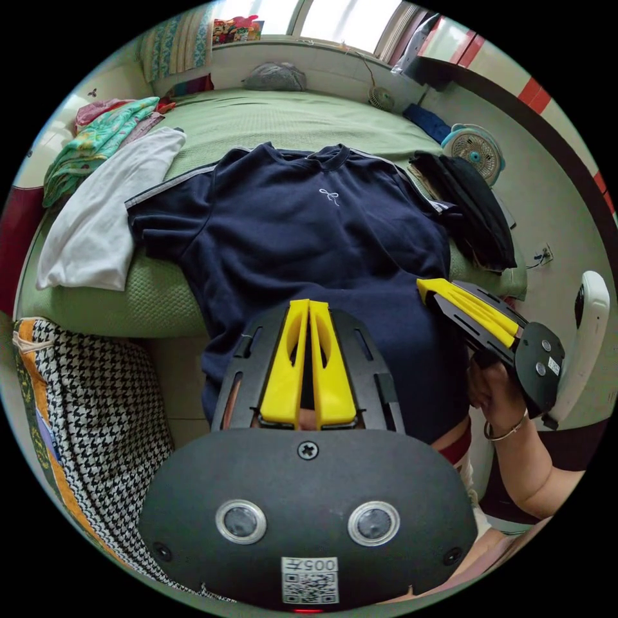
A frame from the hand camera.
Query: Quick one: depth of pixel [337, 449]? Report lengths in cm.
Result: Roughly 4.8 cm
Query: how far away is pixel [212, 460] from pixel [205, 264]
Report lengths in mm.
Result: Roughly 247 mm
